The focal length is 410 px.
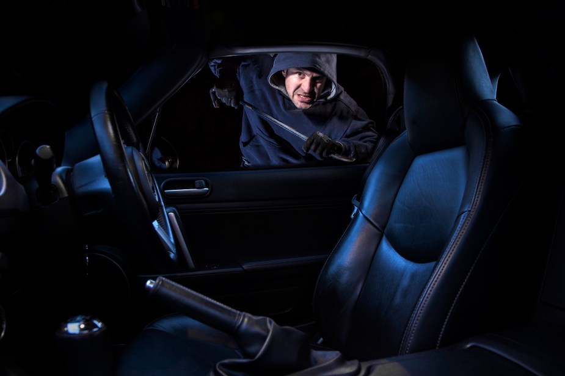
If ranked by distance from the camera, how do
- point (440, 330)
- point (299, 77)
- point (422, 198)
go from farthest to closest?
point (299, 77) → point (422, 198) → point (440, 330)

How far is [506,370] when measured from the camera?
2.14 feet

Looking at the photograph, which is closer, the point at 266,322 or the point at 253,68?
the point at 266,322

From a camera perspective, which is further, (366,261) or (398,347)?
(366,261)

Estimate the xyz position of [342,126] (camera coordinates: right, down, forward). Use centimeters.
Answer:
(37, -38, 254)

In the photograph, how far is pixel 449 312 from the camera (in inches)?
29.5

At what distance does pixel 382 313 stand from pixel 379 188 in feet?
1.17

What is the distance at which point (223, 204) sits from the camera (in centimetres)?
171

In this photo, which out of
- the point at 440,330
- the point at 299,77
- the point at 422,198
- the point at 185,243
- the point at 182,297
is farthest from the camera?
the point at 299,77

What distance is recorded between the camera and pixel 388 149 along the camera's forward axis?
1.24 m

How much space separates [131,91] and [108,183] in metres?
0.82

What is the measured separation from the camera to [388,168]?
1.17 metres

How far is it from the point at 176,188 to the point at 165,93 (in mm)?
400

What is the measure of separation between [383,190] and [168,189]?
936 mm

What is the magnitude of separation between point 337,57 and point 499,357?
1.77 meters

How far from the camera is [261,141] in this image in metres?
2.61

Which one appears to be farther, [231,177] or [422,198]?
[231,177]

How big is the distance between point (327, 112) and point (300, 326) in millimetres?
1555

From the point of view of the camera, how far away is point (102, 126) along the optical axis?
854 millimetres

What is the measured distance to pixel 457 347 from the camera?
74 centimetres

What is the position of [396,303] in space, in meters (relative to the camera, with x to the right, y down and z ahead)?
(0.25, 0.26, 0.91)

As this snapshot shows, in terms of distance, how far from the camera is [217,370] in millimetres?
576

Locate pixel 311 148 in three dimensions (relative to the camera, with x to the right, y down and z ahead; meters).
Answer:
(0.15, -0.21, 2.13)
